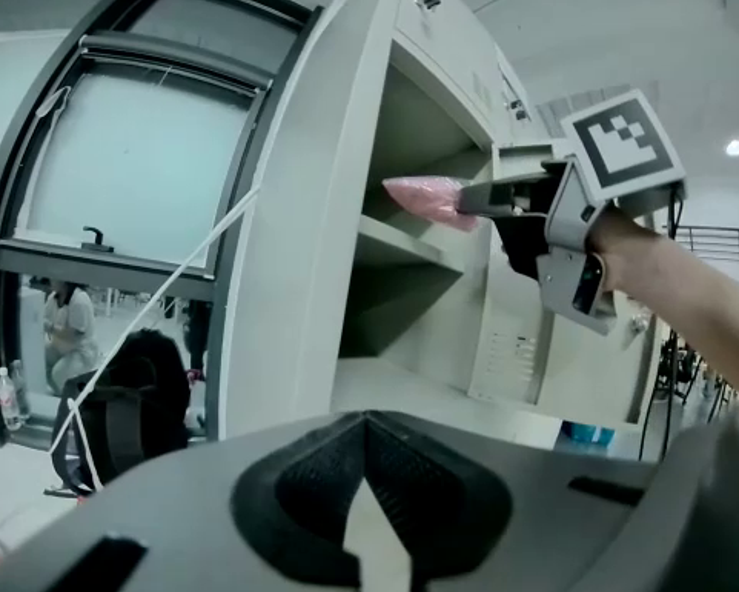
Find the packet and give the pixel. (Use None if it's out of view.)
(424, 194)
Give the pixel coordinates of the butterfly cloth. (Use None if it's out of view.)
None
